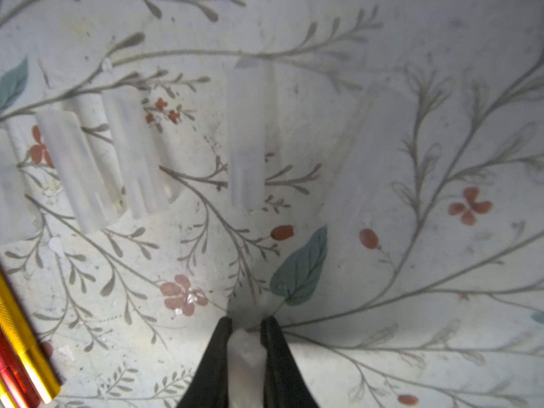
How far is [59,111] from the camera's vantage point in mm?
74

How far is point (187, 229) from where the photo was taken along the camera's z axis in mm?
86

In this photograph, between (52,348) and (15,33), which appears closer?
(15,33)

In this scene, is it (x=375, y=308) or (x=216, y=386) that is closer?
(x=216, y=386)

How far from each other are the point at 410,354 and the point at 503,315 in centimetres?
3.5

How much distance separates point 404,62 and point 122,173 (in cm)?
10.0

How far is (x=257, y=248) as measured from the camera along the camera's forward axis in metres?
0.09

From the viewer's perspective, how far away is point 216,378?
0.209ft

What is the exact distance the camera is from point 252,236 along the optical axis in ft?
0.28

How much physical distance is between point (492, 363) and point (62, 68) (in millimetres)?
189

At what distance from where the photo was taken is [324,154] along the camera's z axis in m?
0.08

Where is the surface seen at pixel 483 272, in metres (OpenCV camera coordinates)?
(0.074, 0.022, 0.089)

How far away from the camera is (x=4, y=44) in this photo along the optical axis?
70 millimetres

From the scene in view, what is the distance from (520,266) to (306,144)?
8.4 cm

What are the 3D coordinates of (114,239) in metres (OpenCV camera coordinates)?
(-0.064, 0.014, 0.088)

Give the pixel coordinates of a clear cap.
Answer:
(244, 350)

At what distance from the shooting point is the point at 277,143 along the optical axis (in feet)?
0.26
